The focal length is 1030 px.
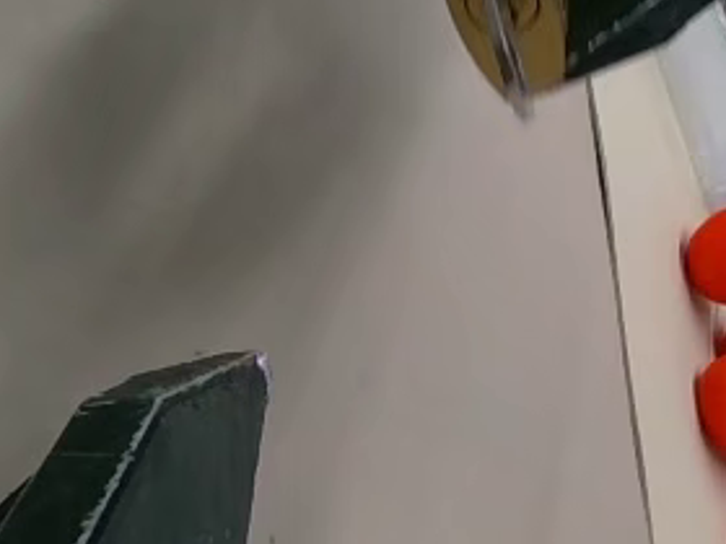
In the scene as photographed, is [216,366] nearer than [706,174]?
Yes

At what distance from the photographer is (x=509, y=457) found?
237mm

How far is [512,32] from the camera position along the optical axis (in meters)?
0.111

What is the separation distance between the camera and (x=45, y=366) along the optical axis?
0.137 m

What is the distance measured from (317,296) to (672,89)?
1.306 feet

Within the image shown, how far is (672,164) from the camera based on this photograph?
1.614 ft

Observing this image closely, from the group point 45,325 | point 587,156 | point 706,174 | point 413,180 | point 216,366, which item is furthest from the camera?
point 706,174

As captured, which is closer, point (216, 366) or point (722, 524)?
point (216, 366)

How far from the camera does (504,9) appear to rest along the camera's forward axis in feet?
0.357

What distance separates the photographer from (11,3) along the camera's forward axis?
15.1 centimetres

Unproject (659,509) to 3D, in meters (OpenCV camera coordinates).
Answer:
(0.098, 0.078, 0.326)

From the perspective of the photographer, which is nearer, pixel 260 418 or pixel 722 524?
pixel 260 418

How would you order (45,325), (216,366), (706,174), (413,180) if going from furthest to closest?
1. (706,174)
2. (413,180)
3. (45,325)
4. (216,366)

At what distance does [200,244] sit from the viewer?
6.61 inches

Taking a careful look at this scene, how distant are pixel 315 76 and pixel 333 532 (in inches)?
3.59

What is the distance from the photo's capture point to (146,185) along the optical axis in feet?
0.533

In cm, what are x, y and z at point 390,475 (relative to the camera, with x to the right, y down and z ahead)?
(0.6, 3.8, 19.2)

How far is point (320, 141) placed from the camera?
8.06 inches

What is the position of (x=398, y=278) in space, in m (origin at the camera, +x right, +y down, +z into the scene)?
(0.008, 0.001, 0.215)

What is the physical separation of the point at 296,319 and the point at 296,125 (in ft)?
0.132

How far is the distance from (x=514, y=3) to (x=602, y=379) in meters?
0.223

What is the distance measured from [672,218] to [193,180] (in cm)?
33.9
